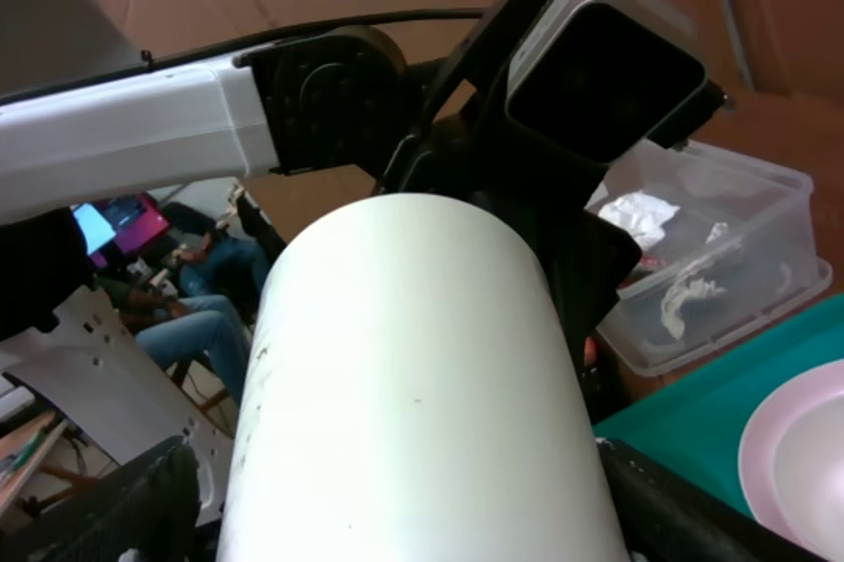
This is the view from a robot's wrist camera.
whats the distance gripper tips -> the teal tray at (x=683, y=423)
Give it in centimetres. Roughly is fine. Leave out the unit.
40

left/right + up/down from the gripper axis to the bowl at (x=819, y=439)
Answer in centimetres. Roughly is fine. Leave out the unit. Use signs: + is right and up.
[28, -17]

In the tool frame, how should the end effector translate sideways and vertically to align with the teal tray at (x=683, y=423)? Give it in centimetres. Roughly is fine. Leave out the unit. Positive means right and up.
[23, -21]

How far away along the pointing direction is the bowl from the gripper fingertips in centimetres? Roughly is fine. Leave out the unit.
19

